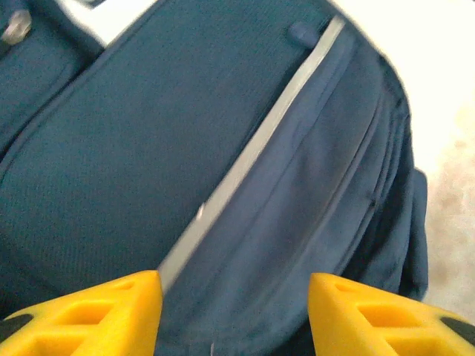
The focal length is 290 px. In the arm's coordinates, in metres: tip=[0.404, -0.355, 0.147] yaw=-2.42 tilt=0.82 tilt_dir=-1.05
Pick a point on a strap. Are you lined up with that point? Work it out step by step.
Strap: at (180, 254)
Spot straight below the gripper: (209, 286)
Gap right in the image ≈ -0.015 m
Gap up in the image ≈ 0.016 m
Image right, in the arm's axes = (cos(yaw), sin(yaw)) = (cos(-2.42), sin(-2.42)) = (-0.751, -0.661)
Image up, in the arm's axes = (-sin(yaw), cos(yaw)) = (0.661, -0.751)
Move = gap right × image right + gap up × image up = -0.015 × (-0.751, -0.661) + 0.016 × (0.661, -0.751) = (0.022, -0.002) m
Target = tip + move = (0.404, -0.355) + (0.022, -0.002) = (0.426, -0.357) m
Length of the move = √(0.022² + (-0.002)²) = 0.022 m
Lined up (within 0.02 m)? 0.022 ≥ 0.02, so no
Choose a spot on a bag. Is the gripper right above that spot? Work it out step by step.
Bag: at (206, 100)
Spot straight below the gripper: (209, 286)
Gap right in the image ≈ -0.006 m
Gap up in the image ≈ 0.110 m
Image right, in the arm's axes = (cos(yaw), sin(yaw)) = (cos(-2.42), sin(-2.42)) = (-0.751, -0.661)
Image up, in the arm's axes = (-sin(yaw), cos(yaw)) = (0.661, -0.751)
Move = gap right × image right + gap up × image up = -0.006 × (-0.751, -0.661) + 0.110 × (0.661, -0.751) = (0.077, -0.079) m
Target = tip + move = (0.404, -0.355) + (0.077, -0.079) = (0.481, -0.434) m
Length of the move = √(0.077² + (-0.079)²) = 0.110 m
Lined up (within 0.02 m)? 0.110 ≥ 0.02, so no
